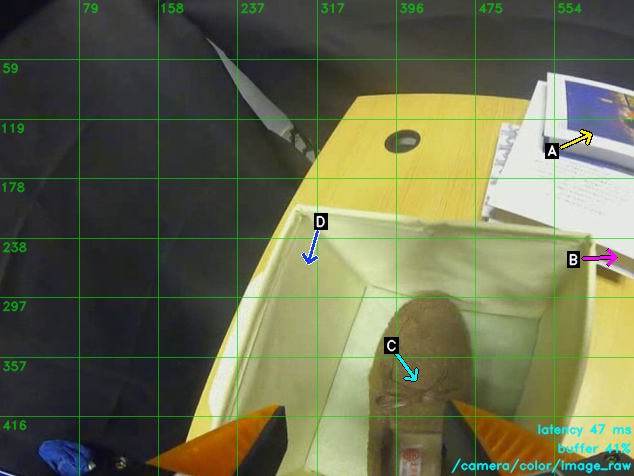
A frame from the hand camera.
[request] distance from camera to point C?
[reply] Approximately 0.219 metres.
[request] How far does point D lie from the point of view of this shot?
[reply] Roughly 0.246 metres from the viewpoint.
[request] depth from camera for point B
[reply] Estimated at 0.187 metres.
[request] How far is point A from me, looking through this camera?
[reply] Roughly 0.218 metres.
